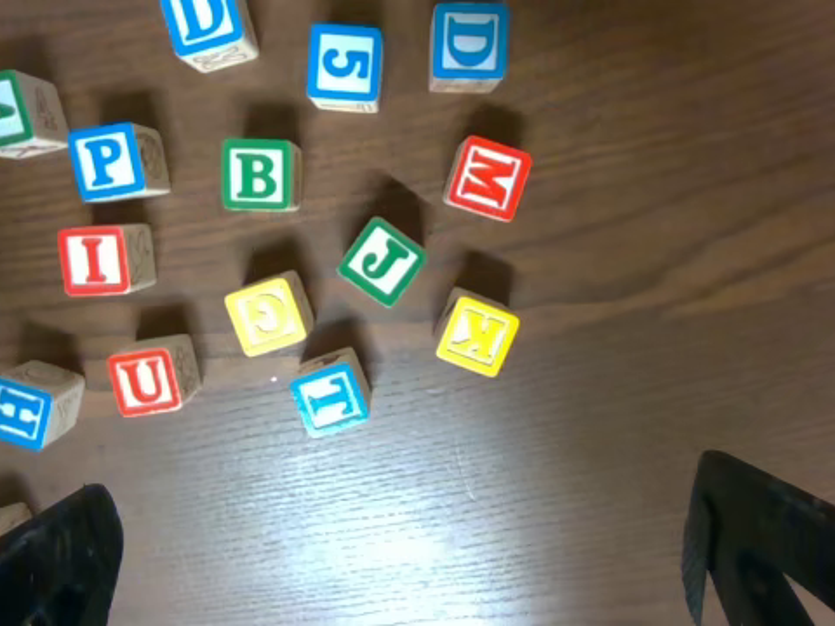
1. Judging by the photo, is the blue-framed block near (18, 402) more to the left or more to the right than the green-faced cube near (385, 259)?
Left.
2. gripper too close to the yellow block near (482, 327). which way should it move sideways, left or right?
Left.
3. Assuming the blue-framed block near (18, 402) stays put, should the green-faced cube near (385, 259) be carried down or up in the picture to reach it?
Down.
